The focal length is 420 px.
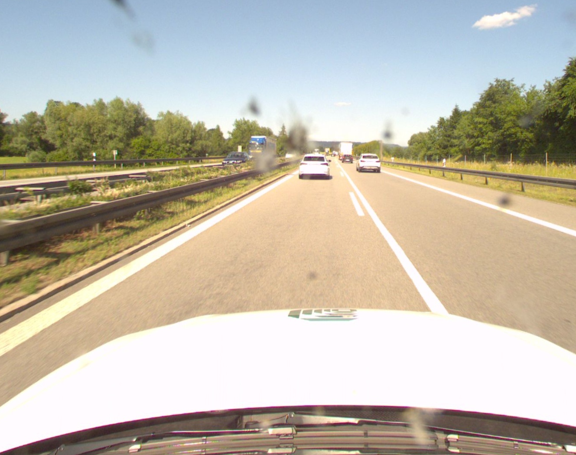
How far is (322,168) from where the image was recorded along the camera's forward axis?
21.3 m

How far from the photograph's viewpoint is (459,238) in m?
7.33

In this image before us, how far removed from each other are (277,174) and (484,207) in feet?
50.0

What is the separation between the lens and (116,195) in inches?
322

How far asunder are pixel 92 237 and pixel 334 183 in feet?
49.6

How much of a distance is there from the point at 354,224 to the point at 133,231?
167 inches

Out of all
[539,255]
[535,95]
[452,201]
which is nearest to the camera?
[539,255]

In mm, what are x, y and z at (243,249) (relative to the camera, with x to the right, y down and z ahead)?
(-672, 310, 6850)

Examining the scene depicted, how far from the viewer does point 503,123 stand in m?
74.9

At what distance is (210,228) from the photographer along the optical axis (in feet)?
28.7

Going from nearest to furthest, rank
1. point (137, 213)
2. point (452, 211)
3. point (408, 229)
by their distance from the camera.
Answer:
point (408, 229) → point (137, 213) → point (452, 211)

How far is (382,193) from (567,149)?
175 feet

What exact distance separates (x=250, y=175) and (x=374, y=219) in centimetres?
1000

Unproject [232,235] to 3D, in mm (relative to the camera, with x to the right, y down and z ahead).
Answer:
(-1007, 104, 8066)

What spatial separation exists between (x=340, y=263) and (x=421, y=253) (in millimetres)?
1340

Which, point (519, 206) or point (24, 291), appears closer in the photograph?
point (24, 291)

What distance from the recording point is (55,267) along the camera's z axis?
5559 millimetres

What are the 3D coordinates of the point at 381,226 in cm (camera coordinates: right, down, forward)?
(192, -4, 858)

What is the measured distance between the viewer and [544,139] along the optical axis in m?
60.9

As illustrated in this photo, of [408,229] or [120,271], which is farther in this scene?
[408,229]

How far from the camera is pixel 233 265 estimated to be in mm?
5988

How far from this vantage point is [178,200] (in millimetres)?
11273

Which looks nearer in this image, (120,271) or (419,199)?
(120,271)
